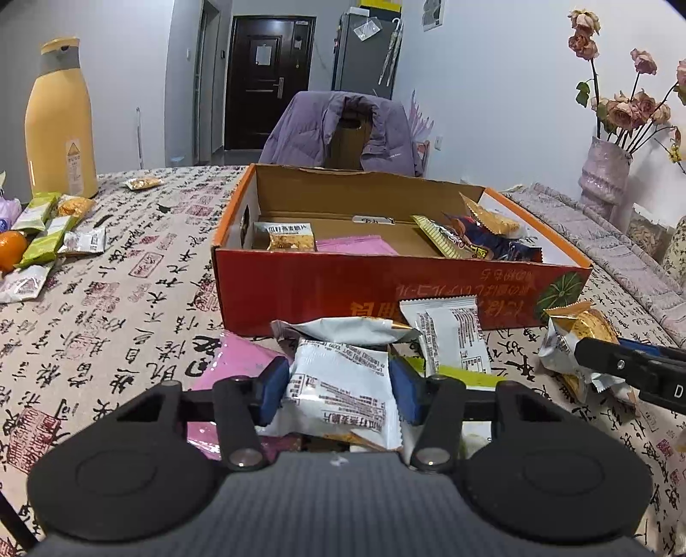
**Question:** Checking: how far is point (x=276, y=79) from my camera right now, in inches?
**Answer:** That's 148.0 inches.

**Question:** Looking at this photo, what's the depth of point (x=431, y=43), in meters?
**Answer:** Estimated at 1.712 meters.

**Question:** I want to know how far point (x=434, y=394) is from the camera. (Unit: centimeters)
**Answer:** Point (x=434, y=394) sits about 9.8 centimeters away.

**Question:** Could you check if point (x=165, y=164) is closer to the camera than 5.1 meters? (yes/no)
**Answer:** yes

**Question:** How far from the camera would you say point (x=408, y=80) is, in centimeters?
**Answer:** 219.1 centimeters.

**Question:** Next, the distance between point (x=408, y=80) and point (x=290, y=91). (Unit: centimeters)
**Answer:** Just about 236.6 centimeters.

